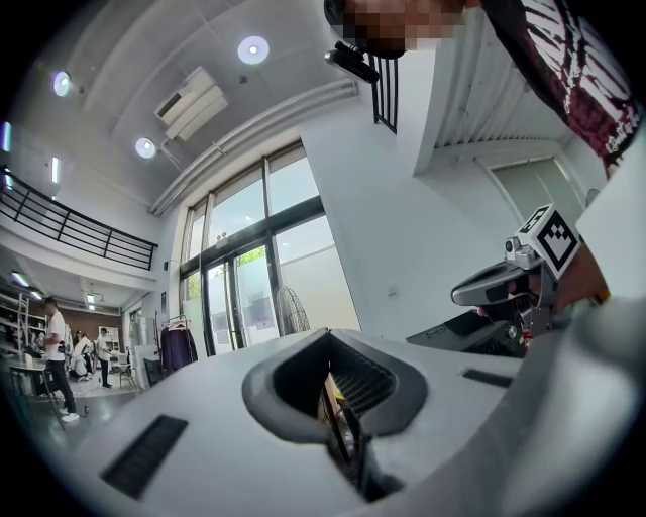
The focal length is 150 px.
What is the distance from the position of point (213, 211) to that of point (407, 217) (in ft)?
12.16

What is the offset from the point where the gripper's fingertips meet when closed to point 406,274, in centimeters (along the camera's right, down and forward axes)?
(74.6, 12.6, 122.2)

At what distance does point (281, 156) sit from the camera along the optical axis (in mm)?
2764

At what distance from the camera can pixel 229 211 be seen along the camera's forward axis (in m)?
2.70

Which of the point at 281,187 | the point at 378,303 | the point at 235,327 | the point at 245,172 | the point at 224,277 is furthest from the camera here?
the point at 245,172

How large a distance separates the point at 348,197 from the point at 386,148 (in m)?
0.96

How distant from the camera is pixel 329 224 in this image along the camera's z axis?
165.3cm

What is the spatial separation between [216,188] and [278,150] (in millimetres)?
1752

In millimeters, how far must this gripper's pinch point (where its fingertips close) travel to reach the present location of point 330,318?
1734

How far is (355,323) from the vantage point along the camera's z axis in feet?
5.28

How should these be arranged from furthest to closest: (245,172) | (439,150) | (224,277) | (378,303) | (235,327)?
(245,172) → (224,277) → (235,327) → (439,150) → (378,303)

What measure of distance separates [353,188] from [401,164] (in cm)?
71.4

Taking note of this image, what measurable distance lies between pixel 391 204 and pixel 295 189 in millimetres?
1556

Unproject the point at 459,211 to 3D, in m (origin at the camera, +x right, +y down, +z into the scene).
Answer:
(1.467, -0.480, 1.323)

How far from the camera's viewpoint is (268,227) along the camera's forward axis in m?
2.17

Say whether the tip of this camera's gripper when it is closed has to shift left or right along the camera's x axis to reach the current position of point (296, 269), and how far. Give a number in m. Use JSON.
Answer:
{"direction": "left", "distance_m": 0.405}

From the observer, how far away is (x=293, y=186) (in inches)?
94.34

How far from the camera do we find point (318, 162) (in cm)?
196.0

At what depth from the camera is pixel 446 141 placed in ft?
4.55

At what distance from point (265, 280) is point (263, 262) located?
0.900ft

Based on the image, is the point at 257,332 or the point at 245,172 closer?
the point at 257,332

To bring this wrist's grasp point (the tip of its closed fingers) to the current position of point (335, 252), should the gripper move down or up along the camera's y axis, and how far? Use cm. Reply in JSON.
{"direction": "up", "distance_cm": 8.1}

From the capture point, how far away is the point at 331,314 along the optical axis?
5.615ft

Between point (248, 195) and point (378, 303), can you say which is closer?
point (378, 303)

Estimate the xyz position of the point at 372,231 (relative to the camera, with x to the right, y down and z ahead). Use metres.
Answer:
(0.480, -0.240, 1.514)

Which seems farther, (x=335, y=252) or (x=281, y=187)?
(x=281, y=187)

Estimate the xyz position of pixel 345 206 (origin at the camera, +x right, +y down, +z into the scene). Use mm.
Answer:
(220, -549, 1663)
